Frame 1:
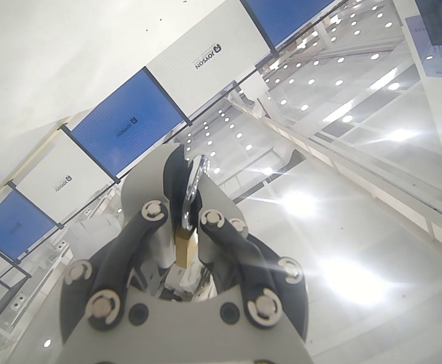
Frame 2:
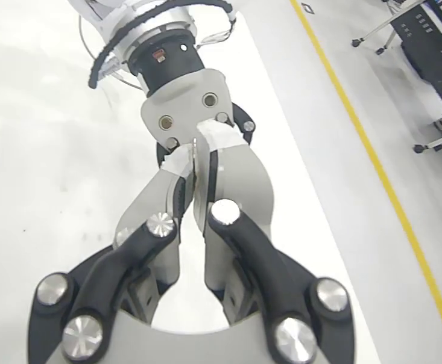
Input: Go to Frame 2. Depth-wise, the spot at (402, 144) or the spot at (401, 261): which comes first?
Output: spot at (401, 261)
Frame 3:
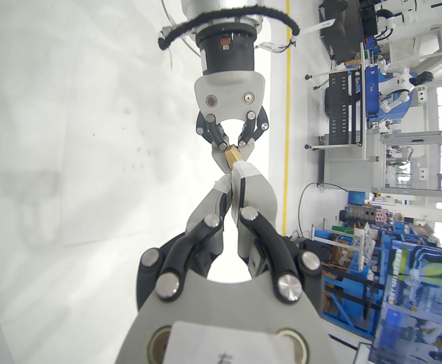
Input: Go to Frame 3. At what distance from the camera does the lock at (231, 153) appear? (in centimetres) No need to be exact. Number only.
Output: 18
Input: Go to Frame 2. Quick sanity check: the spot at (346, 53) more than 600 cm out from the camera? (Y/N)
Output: N
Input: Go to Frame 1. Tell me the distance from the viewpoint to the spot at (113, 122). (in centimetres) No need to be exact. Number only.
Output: 291
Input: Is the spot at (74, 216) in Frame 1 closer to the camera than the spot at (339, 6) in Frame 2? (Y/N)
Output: N
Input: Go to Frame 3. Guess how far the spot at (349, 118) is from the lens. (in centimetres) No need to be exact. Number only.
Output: 220
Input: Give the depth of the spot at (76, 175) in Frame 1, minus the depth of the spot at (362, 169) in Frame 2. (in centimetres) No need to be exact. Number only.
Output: 130
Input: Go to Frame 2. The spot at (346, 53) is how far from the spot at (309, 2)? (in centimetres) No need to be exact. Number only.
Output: 61
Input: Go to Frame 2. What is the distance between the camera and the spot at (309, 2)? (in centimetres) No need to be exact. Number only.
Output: 258
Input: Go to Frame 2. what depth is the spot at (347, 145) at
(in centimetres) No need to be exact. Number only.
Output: 194
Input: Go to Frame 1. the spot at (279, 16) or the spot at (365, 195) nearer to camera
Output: spot at (279, 16)
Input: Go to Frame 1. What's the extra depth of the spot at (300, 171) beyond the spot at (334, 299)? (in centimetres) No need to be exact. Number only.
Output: 171
